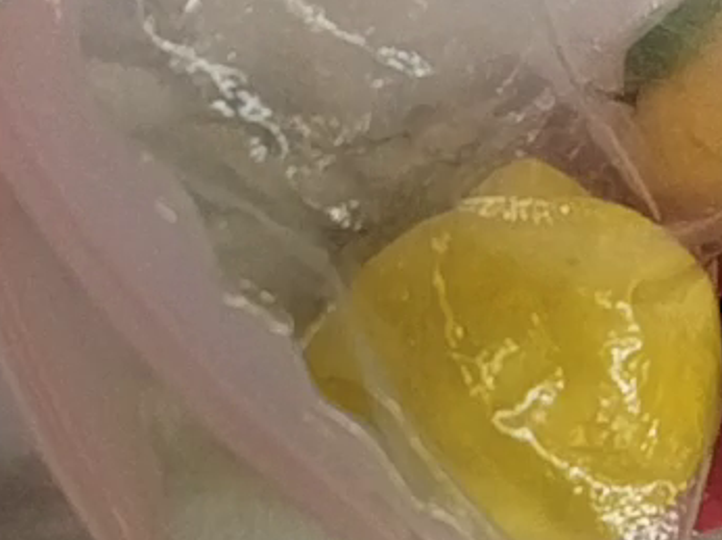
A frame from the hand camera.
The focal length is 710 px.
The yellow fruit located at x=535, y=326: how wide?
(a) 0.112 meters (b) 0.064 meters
(b) 0.064 meters
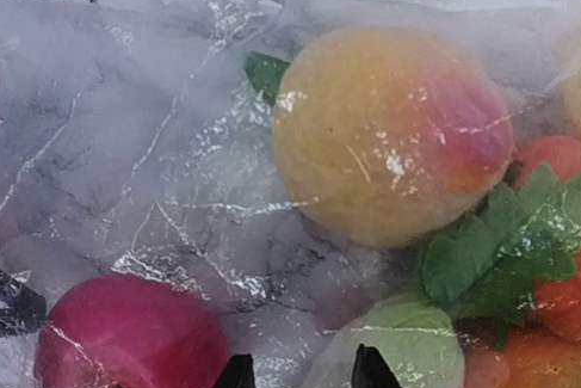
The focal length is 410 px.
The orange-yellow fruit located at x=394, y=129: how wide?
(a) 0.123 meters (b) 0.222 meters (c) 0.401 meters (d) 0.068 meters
(d) 0.068 meters
